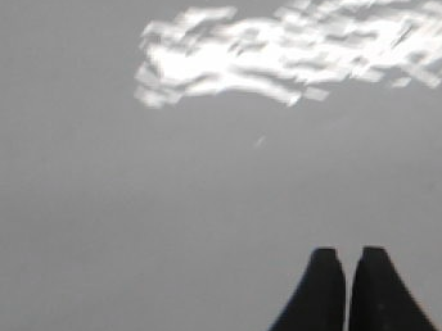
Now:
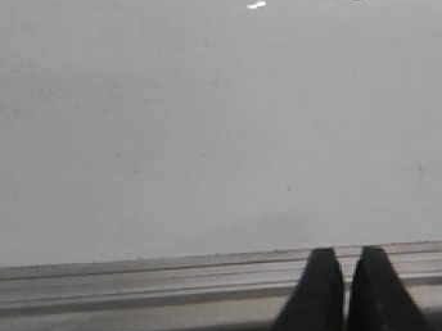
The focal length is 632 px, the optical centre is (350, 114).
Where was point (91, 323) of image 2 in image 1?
out of view
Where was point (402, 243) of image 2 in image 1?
out of view
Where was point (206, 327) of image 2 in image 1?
out of view
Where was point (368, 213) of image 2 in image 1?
out of view
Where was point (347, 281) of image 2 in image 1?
on the gripper
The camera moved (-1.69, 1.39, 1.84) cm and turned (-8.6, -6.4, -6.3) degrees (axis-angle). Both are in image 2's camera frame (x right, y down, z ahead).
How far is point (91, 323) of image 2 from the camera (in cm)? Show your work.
Match in image 1: out of view, so can't triangulate
Depth by eye ≈ 15.5 cm
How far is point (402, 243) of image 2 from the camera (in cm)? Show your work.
Match in image 1: out of view, so can't triangulate
Depth by eye ≈ 17.6 cm
